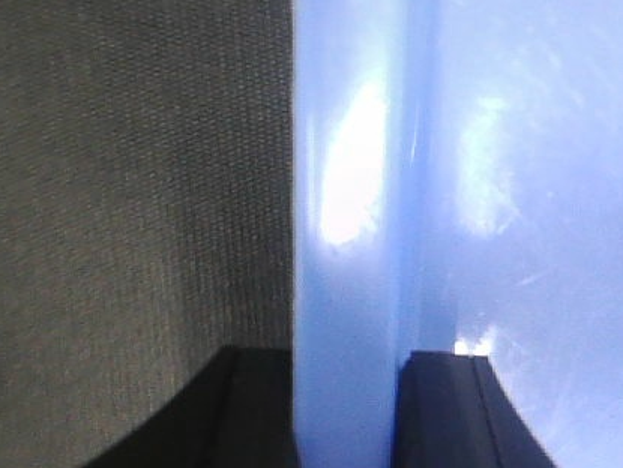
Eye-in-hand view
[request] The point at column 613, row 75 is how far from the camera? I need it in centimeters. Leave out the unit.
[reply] 13.6
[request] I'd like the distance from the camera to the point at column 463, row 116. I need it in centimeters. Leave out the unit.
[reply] 13.8
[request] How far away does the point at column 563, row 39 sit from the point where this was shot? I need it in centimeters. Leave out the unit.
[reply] 13.5
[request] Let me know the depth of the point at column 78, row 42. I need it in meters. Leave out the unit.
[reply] 0.206
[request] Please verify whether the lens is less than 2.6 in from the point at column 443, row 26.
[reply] No
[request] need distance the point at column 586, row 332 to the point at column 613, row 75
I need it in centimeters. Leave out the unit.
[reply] 5.1
